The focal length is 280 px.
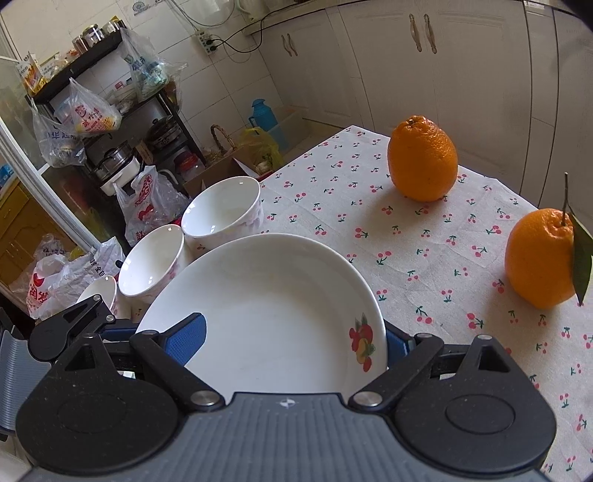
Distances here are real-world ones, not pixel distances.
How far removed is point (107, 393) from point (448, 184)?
1.008ft

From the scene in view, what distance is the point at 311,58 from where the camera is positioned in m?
1.158

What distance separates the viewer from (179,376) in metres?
0.064

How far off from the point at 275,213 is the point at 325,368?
25.8 cm

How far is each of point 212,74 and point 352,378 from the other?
183.1 cm

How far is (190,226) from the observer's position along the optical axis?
33.2 cm

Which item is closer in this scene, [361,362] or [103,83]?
[361,362]

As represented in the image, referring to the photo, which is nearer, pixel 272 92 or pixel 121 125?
pixel 121 125

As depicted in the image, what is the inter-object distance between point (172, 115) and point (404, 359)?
161.5 centimetres

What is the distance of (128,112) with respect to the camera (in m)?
1.043

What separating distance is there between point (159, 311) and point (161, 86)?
124.5cm

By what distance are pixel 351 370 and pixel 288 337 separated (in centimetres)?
4.5

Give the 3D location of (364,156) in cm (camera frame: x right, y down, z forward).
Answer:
(11.1, -14.3, 37.4)

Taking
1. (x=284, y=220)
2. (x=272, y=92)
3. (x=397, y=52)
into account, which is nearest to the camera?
(x=284, y=220)

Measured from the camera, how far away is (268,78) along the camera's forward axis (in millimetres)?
1589

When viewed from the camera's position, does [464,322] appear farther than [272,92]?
No

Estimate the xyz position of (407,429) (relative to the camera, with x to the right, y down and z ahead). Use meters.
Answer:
(0.024, 0.035, 0.044)

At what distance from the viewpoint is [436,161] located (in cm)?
23.2

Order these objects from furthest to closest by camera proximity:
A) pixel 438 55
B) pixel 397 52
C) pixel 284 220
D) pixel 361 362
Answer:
pixel 397 52 → pixel 438 55 → pixel 284 220 → pixel 361 362

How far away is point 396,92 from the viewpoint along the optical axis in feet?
2.983

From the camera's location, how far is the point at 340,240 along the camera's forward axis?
0.294 m

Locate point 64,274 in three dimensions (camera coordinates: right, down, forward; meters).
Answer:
(-0.808, 0.073, 0.756)

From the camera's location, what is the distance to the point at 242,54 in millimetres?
1414
